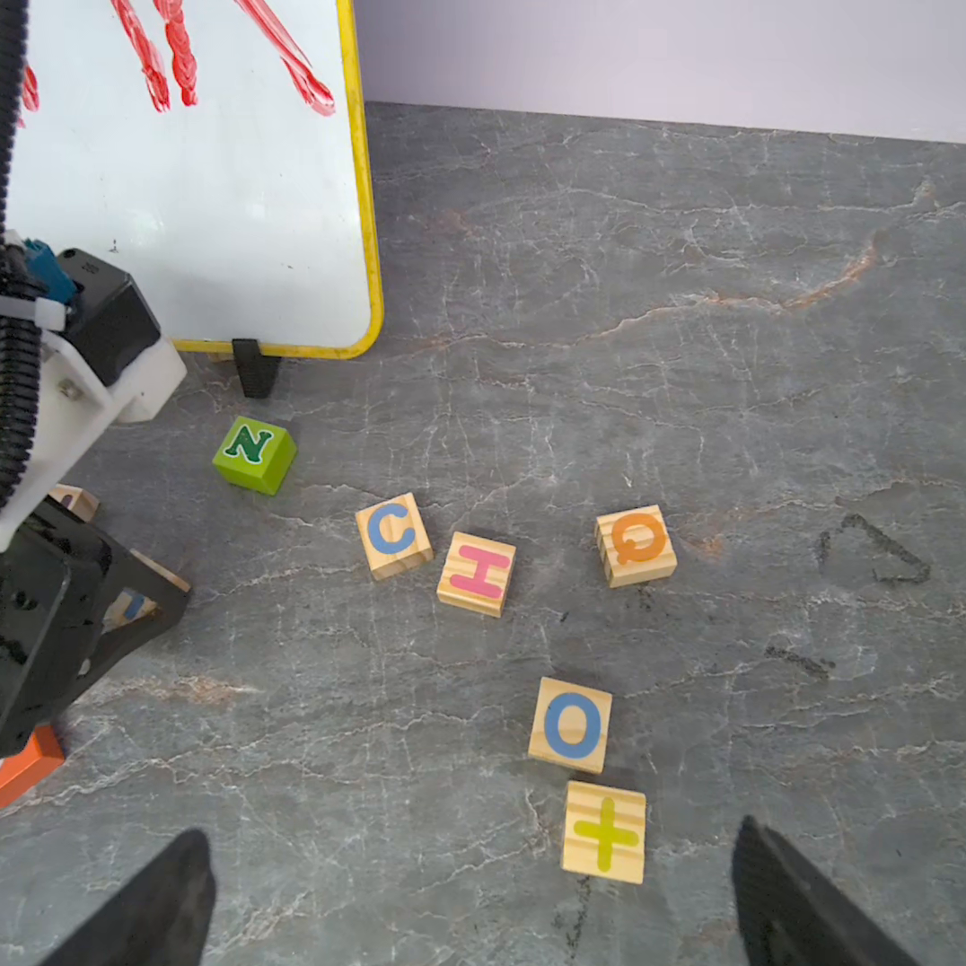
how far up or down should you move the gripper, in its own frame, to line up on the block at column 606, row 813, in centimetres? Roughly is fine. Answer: down: 11
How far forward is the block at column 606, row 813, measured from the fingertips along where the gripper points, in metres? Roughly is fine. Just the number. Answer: 0.10
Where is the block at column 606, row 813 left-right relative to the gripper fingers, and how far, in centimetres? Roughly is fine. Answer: right: 5
